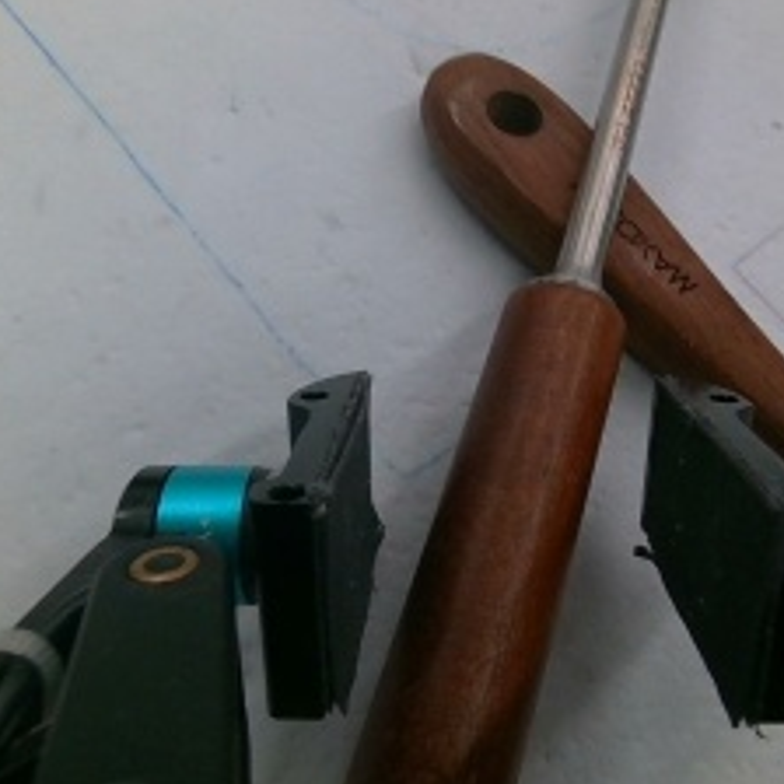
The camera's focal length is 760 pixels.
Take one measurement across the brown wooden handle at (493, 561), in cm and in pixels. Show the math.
True size ≈ 1.6 cm
Endpoints: (430, 540), (562, 584)
Apparent size = √((562 - 430)² + (584 - 540)²) = 139 px
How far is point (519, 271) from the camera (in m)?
0.130
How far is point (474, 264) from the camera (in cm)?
12.9
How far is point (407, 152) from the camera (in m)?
0.136
